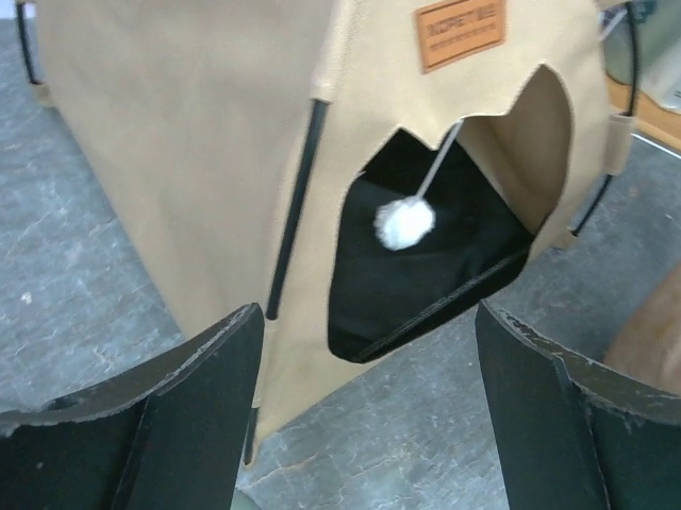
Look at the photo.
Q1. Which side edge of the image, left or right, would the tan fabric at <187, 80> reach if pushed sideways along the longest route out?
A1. Right

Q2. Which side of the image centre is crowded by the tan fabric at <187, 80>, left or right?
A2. Left

